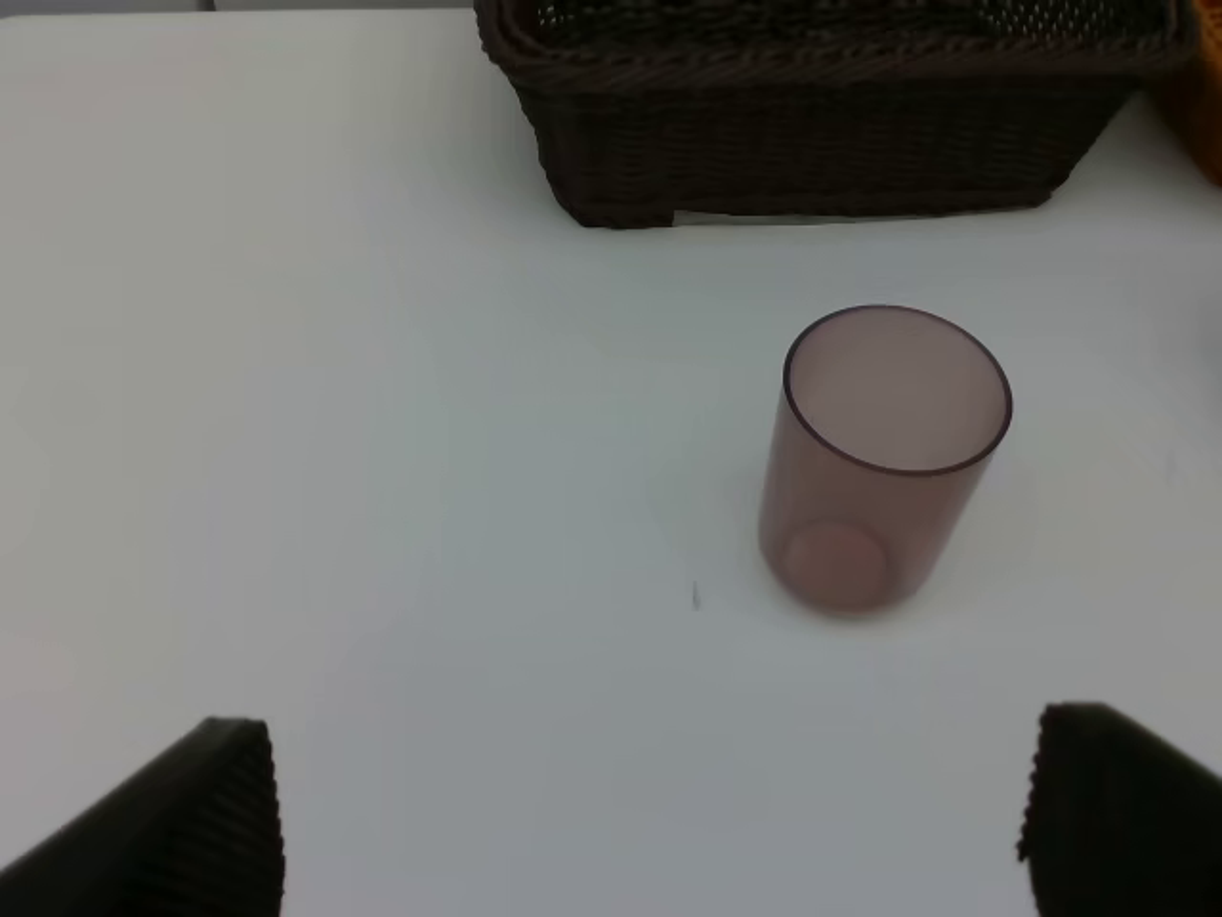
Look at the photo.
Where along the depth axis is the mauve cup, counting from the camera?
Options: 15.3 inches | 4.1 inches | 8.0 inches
15.3 inches
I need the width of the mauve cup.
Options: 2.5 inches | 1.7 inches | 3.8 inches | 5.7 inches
2.5 inches
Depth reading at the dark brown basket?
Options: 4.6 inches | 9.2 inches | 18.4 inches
18.4 inches
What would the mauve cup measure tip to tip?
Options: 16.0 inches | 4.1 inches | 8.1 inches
4.1 inches
